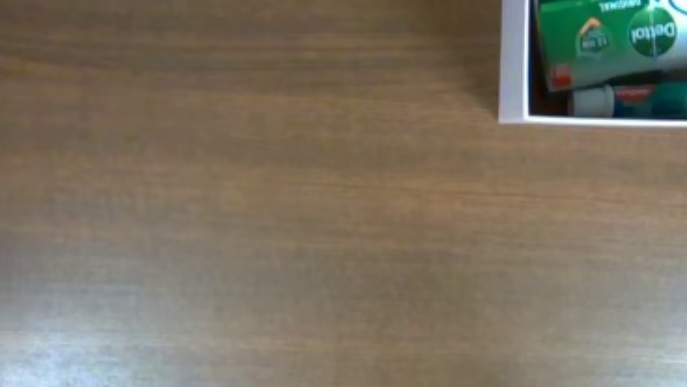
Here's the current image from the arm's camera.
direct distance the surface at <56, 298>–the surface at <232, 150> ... 15.9 centimeters
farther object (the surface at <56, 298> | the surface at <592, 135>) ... The surface at <56, 298>
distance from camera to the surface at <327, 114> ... 39.1 centimeters
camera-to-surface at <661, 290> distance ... 37.0 centimeters
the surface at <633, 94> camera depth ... 33.9 centimeters
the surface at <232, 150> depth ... 40.1 centimeters
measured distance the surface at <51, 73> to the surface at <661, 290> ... 41.8 centimeters
